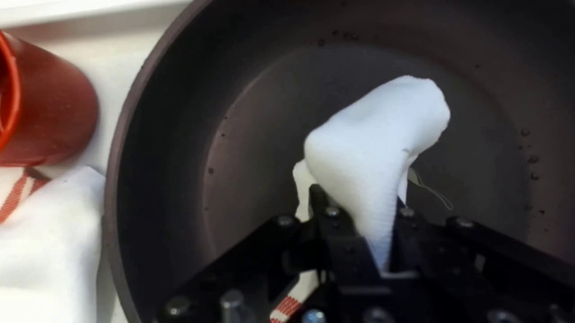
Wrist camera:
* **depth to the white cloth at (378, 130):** 5.3 inches.
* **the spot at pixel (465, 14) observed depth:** 8.2 inches.
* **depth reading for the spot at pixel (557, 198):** 8.8 inches.
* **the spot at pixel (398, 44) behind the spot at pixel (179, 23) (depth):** 1.8 inches.
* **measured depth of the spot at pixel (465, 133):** 9.2 inches.
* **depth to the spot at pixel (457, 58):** 9.0 inches.
